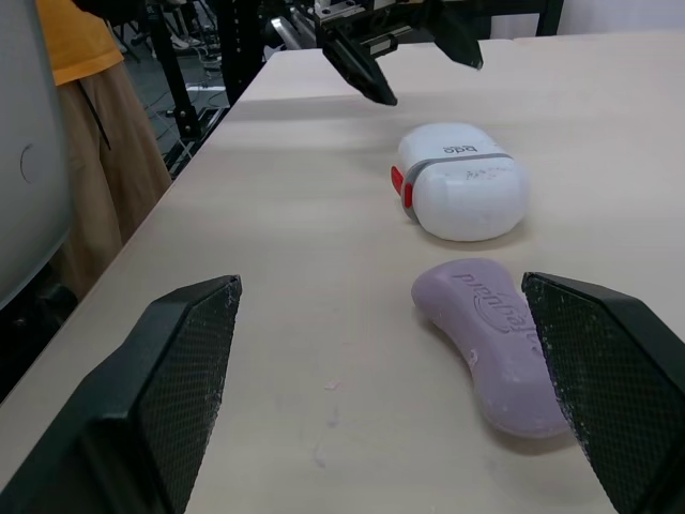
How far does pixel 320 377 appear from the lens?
0.187 m

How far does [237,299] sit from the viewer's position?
0.101 m

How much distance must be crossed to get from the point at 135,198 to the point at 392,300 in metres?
0.780

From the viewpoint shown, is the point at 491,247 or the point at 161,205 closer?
the point at 491,247

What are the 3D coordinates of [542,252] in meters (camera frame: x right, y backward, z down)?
(0.115, -0.243, -0.004)

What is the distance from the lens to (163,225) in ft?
1.007

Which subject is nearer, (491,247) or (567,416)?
(567,416)

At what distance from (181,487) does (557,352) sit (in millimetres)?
77

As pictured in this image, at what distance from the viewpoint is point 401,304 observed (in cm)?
22.1

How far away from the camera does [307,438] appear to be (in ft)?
0.535

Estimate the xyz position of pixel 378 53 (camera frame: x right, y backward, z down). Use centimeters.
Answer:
(2.6, -32.8, -16.3)

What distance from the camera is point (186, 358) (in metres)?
0.069

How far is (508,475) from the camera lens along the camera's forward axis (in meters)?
0.145

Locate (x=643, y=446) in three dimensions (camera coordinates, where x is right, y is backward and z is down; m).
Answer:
(0.045, -0.063, 0.028)

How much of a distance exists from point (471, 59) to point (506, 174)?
4.72 inches

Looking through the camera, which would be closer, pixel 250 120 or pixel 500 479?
pixel 500 479

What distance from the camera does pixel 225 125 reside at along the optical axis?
45.7 cm

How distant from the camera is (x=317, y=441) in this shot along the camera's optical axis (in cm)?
16.2

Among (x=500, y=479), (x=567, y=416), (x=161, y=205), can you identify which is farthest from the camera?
(x=161, y=205)

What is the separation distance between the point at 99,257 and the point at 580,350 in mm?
811

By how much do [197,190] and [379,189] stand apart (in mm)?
150

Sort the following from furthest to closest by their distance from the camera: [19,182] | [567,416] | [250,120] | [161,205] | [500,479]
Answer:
1. [250,120]
2. [161,205]
3. [19,182]
4. [500,479]
5. [567,416]

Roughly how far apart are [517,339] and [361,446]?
2.82 inches
